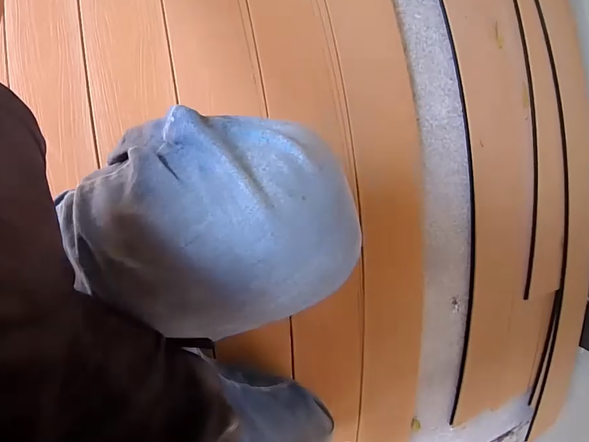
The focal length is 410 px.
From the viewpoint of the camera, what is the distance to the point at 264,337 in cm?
77.6

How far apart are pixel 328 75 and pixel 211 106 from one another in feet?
0.74

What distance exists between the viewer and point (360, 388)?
2.894ft

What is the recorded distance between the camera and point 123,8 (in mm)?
593

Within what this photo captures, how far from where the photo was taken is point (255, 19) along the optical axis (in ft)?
2.18

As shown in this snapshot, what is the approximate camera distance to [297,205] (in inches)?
8.99

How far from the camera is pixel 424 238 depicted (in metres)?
0.85

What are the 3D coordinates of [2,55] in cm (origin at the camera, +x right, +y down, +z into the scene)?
(-50.7, -29.2, 54.1)

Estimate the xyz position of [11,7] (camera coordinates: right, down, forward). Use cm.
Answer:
(-49.6, -38.8, 52.9)

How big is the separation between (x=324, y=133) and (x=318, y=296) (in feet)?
1.71

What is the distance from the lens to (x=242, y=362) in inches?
30.43

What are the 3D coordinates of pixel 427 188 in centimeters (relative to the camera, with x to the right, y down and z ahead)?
(28.8, -5.9, 83.5)

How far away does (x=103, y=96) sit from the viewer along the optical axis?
612 mm

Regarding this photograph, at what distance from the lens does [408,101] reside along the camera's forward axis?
77.0 centimetres

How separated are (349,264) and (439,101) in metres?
0.69

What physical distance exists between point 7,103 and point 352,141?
625mm
